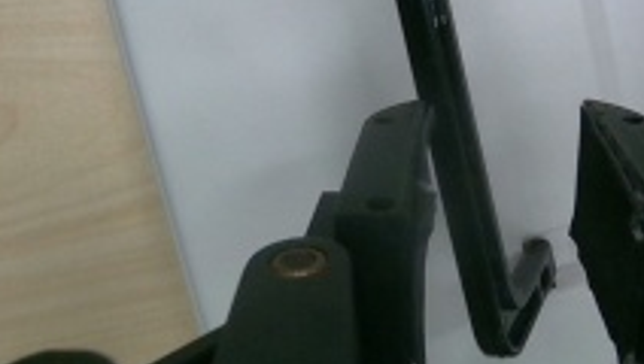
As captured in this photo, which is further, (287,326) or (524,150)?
(524,150)

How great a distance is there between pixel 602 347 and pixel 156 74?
13.2 cm

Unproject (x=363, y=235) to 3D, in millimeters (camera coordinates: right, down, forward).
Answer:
(5, 6, 77)

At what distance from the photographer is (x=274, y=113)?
16.2 centimetres

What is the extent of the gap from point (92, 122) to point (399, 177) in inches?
5.02

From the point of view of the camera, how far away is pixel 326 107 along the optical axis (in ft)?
0.527

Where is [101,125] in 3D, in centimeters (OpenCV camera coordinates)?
(-5.8, -1.6, 18.9)

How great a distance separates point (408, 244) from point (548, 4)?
4.06 inches

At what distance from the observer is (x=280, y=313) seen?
6.6 cm

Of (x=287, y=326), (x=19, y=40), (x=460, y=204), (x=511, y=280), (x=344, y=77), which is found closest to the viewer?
(x=287, y=326)

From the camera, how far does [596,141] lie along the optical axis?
91 millimetres

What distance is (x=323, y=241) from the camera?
3.02 inches

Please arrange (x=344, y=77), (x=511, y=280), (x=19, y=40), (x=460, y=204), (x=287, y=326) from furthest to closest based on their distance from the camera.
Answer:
(x=19, y=40) → (x=344, y=77) → (x=511, y=280) → (x=460, y=204) → (x=287, y=326)

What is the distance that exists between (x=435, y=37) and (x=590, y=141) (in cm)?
3.7

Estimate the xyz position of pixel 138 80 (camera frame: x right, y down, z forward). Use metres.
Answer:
(-0.043, -0.025, 0.164)

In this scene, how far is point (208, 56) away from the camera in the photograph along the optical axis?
0.527 ft

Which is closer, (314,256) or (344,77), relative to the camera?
(314,256)

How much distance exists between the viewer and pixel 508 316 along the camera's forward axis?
5.21 inches

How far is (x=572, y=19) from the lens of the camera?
0.154 meters

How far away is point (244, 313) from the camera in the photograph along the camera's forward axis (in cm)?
6.7

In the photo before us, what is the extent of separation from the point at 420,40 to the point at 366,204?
0.043 meters

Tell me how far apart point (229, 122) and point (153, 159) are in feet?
0.069

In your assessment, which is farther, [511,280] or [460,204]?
[511,280]
